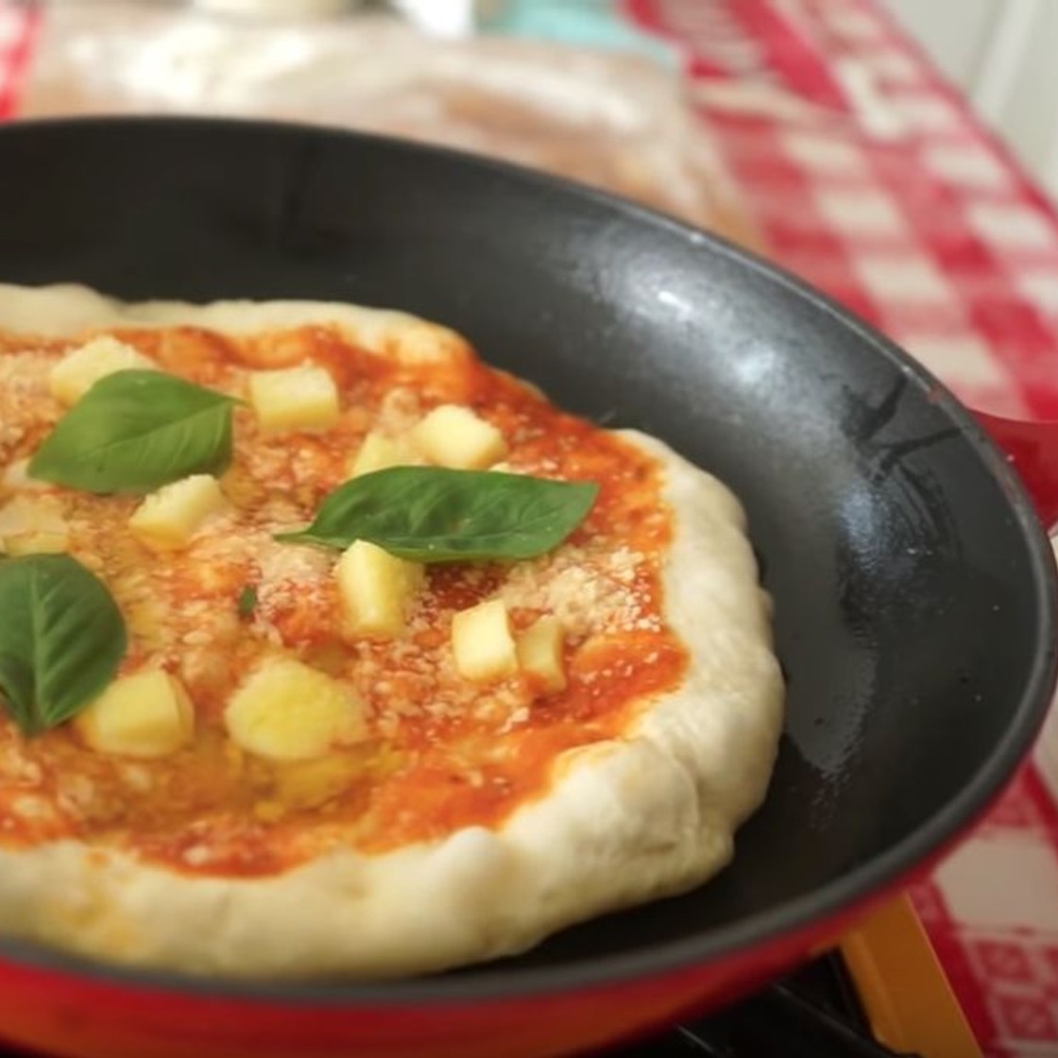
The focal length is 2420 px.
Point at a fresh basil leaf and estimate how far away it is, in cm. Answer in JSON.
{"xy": [451, 513], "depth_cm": 48.5}
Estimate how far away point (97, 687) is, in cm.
44.1
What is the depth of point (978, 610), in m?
0.466
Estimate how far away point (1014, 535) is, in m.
0.466
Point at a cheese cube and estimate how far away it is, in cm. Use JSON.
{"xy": [292, 711], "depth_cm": 44.5}
